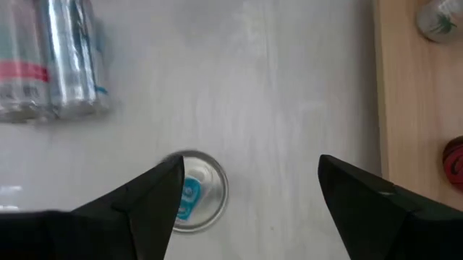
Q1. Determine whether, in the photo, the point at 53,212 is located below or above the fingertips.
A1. below

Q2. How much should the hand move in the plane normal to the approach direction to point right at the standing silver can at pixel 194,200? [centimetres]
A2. left 3.3cm / down 3.4cm

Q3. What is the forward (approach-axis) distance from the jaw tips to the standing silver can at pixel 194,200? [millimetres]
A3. 23mm

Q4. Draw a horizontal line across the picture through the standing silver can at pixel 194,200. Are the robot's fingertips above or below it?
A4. above

